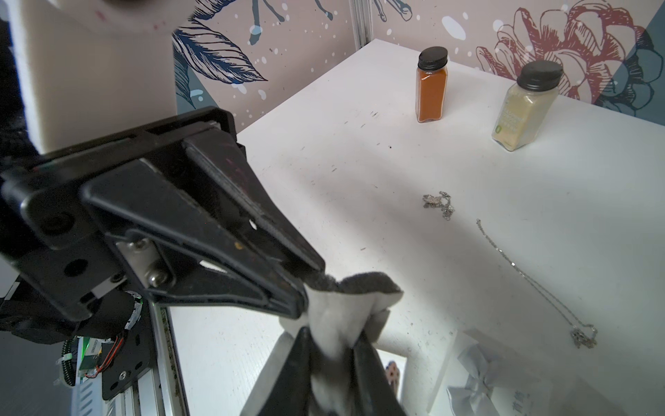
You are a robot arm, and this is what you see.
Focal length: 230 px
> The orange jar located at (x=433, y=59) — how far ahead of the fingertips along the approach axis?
35.1 cm
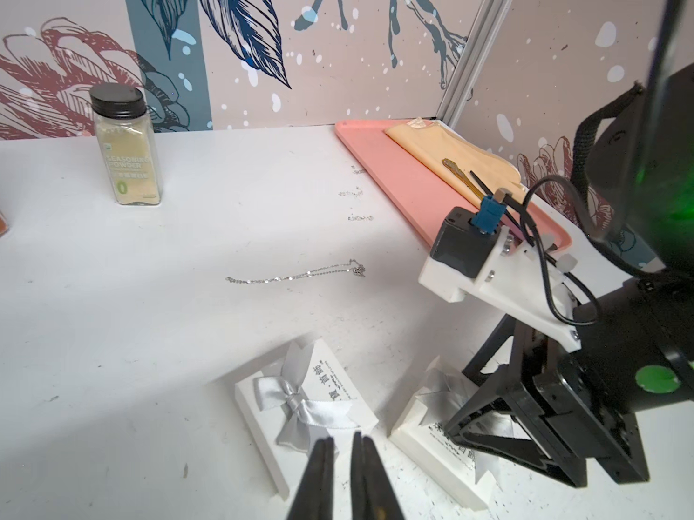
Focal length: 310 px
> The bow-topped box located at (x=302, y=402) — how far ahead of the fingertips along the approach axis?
9.1 cm
